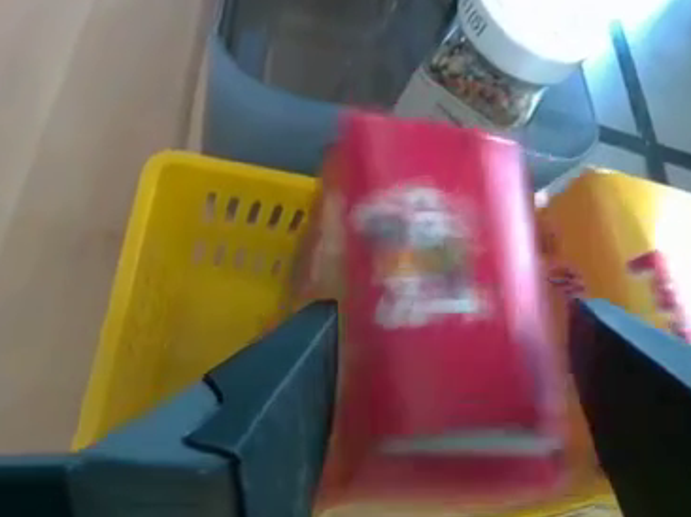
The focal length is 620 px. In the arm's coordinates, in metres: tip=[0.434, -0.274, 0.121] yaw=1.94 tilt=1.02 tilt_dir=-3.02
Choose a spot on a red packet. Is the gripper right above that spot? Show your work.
Red packet: pixel (433, 316)
Going straight down, the gripper lands at: (469, 329)
Error right in the picture: about -0.009 m
Error up in the picture: about 0.000 m
Picture right, in the arm's axes = (cos(yaw), sin(yaw)) = (cos(1.94), sin(1.94)) = (-0.361, 0.933)
Picture up, in the arm's axes = (-sin(yaw), cos(yaw)) = (-0.933, -0.361)
Move = error right * picture right + error up * picture up = -0.009 * (-0.361, 0.933) + 0.000 * (-0.933, -0.361) = (0.003, -0.008) m
Goal = tip + move = (0.434, -0.274) + (0.003, -0.008) = (0.437, -0.282) m
Length of the move = sqrt(0.003^2 + (-0.008)^2) = 0.009 m
Lined up (within 0.02 m)? 0.009 < 0.02, so yes
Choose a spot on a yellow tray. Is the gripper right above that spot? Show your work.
Yellow tray: pixel (178, 276)
Going straight down, the gripper lands at: (469, 329)
Error right in the picture: about -0.053 m
Error up in the picture: about 0.059 m
Picture right, in the arm's axes = (cos(yaw), sin(yaw)) = (cos(1.94), sin(1.94)) = (-0.361, 0.933)
Picture up, in the arm's axes = (-sin(yaw), cos(yaw)) = (-0.933, -0.361)
Move = error right * picture right + error up * picture up = -0.053 * (-0.361, 0.933) + 0.059 * (-0.933, -0.361) = (-0.036, -0.071) m
Goal = tip + move = (0.434, -0.274) + (-0.036, -0.071) = (0.398, -0.345) m
Length of the move = sqrt((-0.036)^2 + (-0.071)^2) = 0.080 m
Lined up (within 0.02 m)? 0.080 >= 0.02, so no
